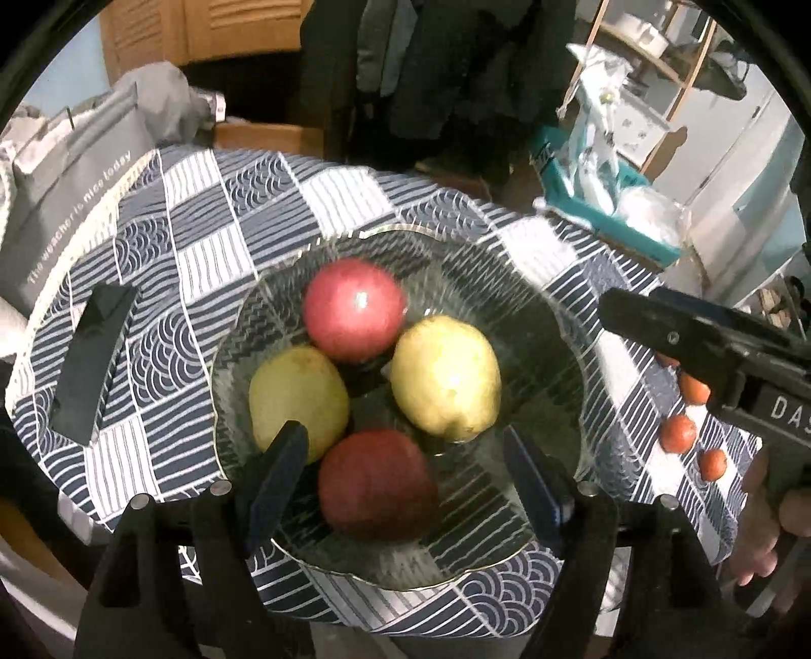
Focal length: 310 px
### Which way does the green pear near (299, 398) slide in the picture if it's pulled away from the yellow pear near (446, 375), left or right?
left

### Suppose a coordinate system puts the green pear near (299, 398) at a lower x than the yellow pear near (446, 375). Toward which image side, left or right, does x increase?
right

